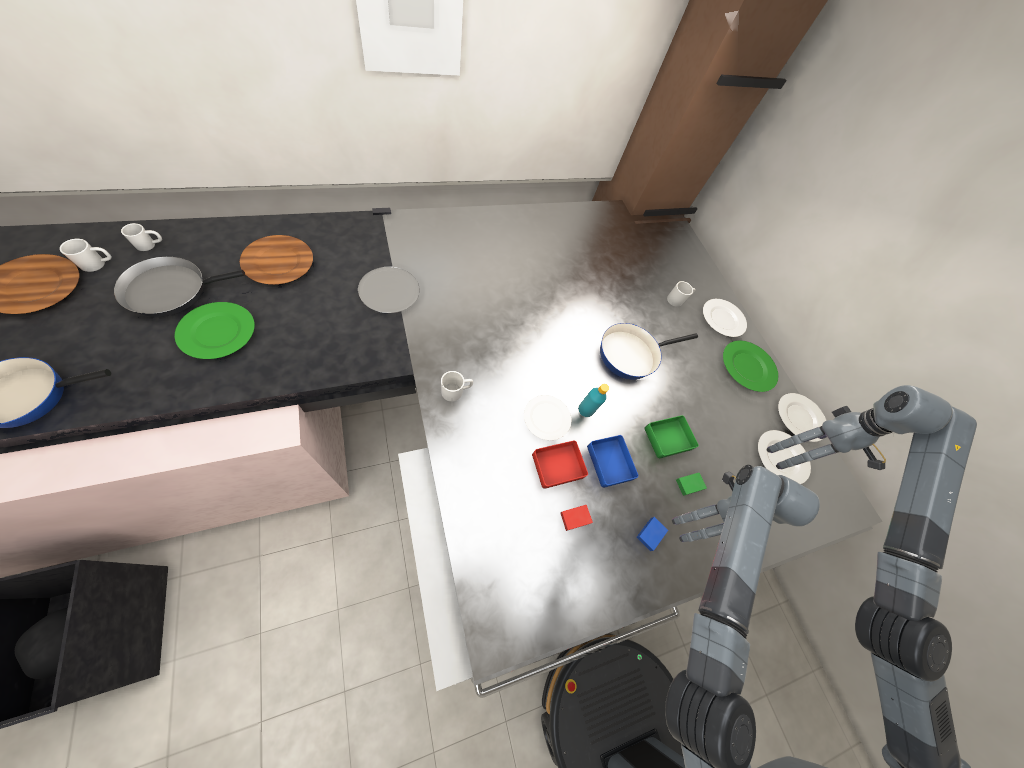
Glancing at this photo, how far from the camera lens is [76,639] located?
1.25 metres

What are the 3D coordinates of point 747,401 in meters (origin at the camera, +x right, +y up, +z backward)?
(0.991, -0.074, -1.623)

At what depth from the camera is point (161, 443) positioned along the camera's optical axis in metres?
1.21

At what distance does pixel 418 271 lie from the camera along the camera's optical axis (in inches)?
64.46

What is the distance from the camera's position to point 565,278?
176.7 centimetres

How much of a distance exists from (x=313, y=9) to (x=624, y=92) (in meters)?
1.27

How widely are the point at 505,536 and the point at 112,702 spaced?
5.813 feet

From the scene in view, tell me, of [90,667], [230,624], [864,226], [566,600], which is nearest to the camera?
[566,600]

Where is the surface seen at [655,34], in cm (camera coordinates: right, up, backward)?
(58.9, 143.4, -158.1)

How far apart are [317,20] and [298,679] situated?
2507mm

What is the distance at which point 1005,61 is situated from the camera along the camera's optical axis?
1145 millimetres

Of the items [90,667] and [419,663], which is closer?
[90,667]

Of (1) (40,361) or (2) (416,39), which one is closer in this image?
(1) (40,361)

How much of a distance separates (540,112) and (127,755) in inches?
121.59

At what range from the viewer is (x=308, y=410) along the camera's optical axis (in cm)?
139.5

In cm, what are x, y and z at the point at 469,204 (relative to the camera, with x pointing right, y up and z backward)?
(-24.3, 102.5, -220.1)

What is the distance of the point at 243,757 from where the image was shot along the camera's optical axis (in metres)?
1.52

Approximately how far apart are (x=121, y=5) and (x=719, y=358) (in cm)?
235.8

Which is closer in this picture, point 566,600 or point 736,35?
point 566,600

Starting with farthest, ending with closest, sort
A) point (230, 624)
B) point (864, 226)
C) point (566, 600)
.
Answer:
point (230, 624) → point (864, 226) → point (566, 600)

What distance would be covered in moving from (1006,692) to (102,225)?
147.37 inches

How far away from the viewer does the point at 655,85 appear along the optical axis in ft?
5.73

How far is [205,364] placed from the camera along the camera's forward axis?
51.01 inches
